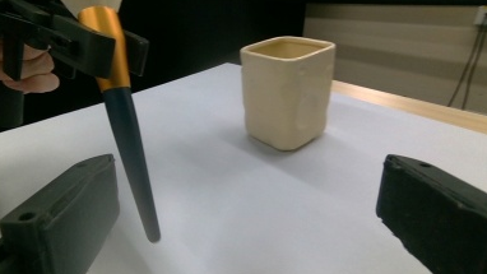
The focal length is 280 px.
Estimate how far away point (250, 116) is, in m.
0.33
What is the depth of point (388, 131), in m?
0.33
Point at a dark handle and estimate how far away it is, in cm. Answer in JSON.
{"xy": [134, 166], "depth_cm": 16.9}
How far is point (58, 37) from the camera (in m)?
0.15
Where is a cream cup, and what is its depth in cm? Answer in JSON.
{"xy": [287, 89], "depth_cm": 27.2}
